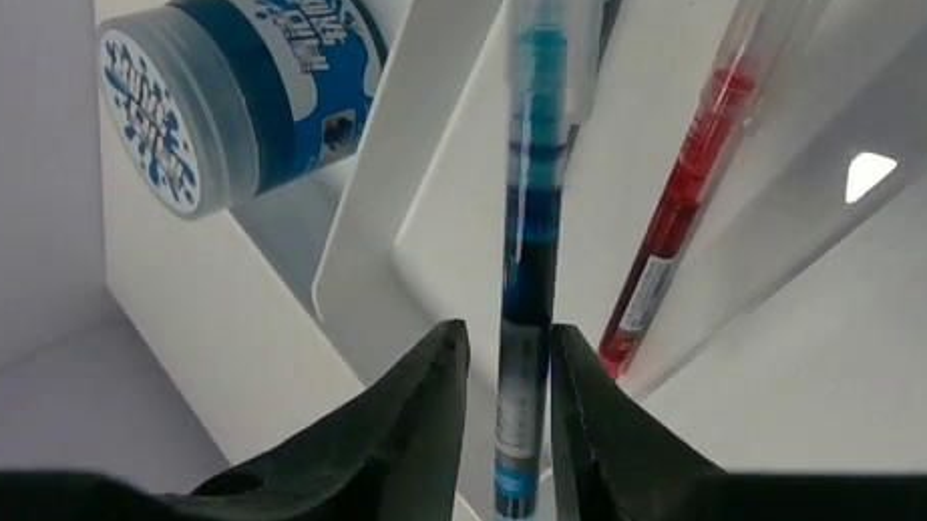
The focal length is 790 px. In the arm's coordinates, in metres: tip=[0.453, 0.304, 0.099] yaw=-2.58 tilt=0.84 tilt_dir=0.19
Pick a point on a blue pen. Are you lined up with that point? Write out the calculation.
Blue pen: pixel (521, 371)
Going straight down, the gripper lands at: (720, 211)
Offset right in the image ~ 0.006 m (measured in the arm's xy plane; from this camera angle, the point appears left of the landing spot)
Offset up in the image ~ -0.002 m
Image right, in the arm's axes = (cos(yaw), sin(yaw)) = (cos(-2.58), sin(-2.58)) = (-0.846, -0.533)
Image up, in the arm's axes = (-sin(yaw), cos(yaw)) = (0.533, -0.846)
Move = offset right * image right + offset up * image up = 0.006 * (-0.846, -0.533) + (-0.002) * (0.533, -0.846) = (-0.006, -0.002) m
New position = tip + move = (0.453, 0.304) + (-0.006, -0.002) = (0.447, 0.302) m
Length of the move = sqrt((-0.006)**2 + (-0.002)**2) = 0.006 m
Lined up (within 0.02 m)? 0.006 < 0.02, so yes
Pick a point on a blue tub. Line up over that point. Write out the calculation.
Blue tub: pixel (258, 99)
Going straight down, the gripper lands at: (720, 211)
Offset right in the image ~ -0.124 m
Offset up in the image ~ 0.006 m
Image right, in the arm's axes = (cos(yaw), sin(yaw)) = (cos(-2.58), sin(-2.58)) = (-0.846, -0.533)
Image up, in the arm's axes = (-sin(yaw), cos(yaw)) = (0.533, -0.846)
Move = offset right * image right + offset up * image up = -0.124 * (-0.846, -0.533) + 0.006 * (0.533, -0.846) = (0.108, 0.061) m
New position = tip + move = (0.453, 0.304) + (0.108, 0.061) = (0.561, 0.365) m
Length of the move = sqrt(0.108**2 + 0.061**2) = 0.124 m
Lined up before the move (within 0.02 m)? 0.124 >= 0.02, so no
